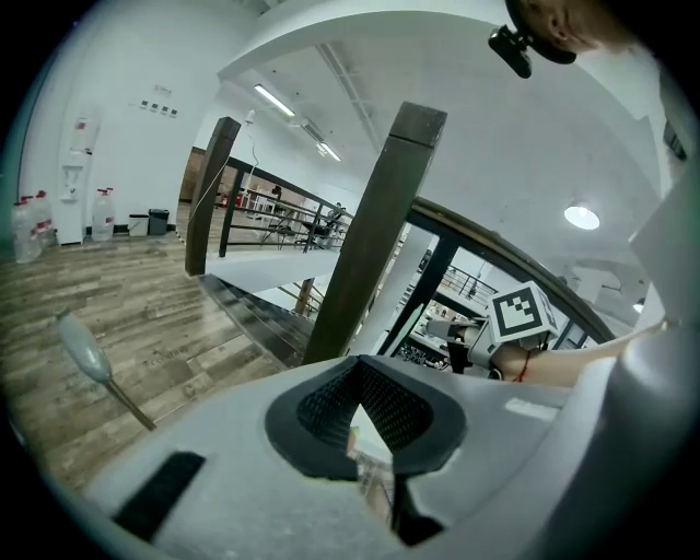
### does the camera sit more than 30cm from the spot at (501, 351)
No

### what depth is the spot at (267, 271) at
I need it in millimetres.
1886

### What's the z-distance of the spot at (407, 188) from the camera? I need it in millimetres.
424

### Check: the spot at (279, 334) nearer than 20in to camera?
No

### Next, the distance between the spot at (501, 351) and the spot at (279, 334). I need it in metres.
1.171

